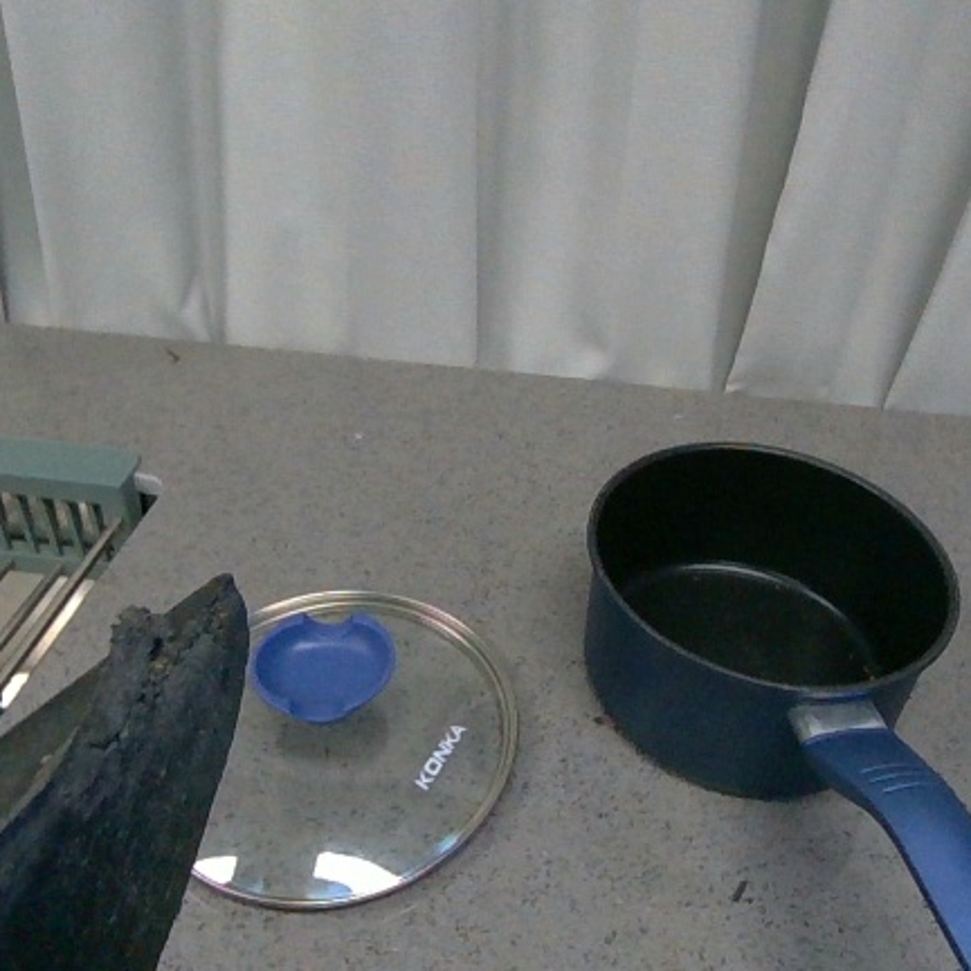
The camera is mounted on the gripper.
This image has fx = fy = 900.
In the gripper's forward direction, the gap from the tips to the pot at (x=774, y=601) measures 0.31 m.
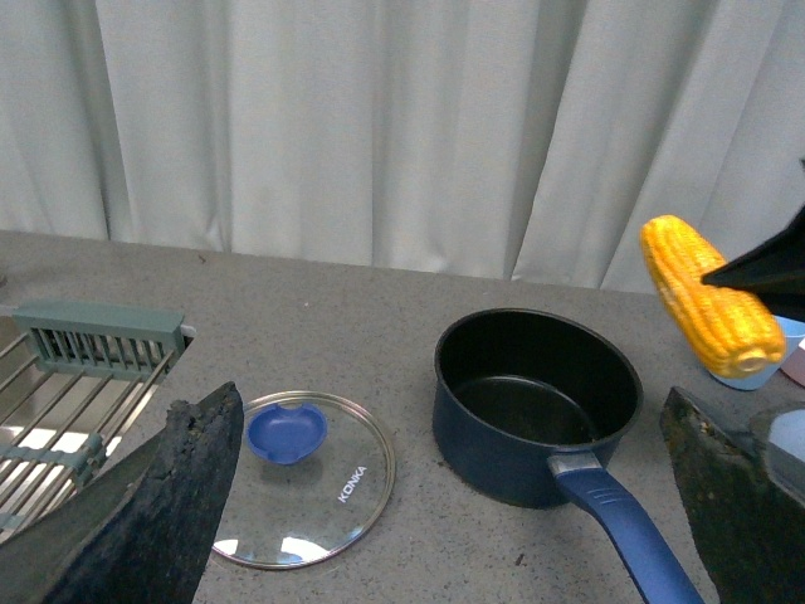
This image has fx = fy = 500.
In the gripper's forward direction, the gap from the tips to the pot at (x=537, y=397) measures 0.31 m.
